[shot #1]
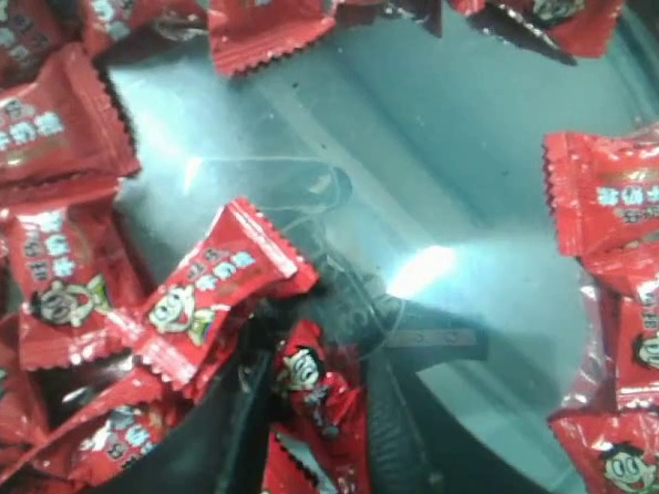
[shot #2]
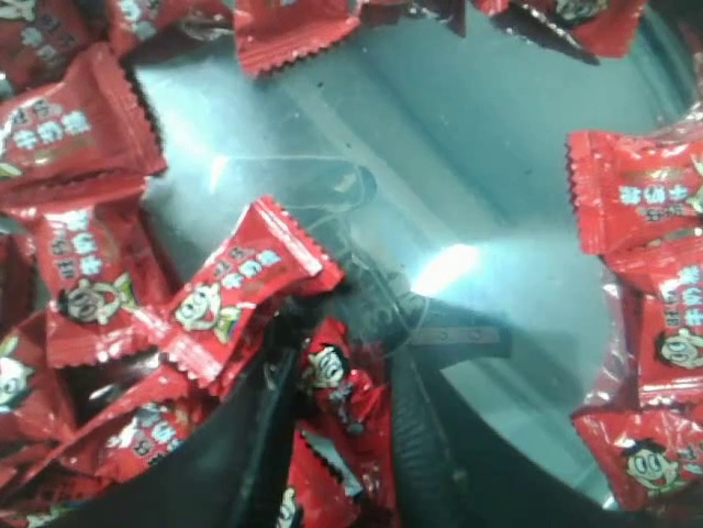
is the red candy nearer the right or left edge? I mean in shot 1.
Right
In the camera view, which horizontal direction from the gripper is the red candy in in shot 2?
Right
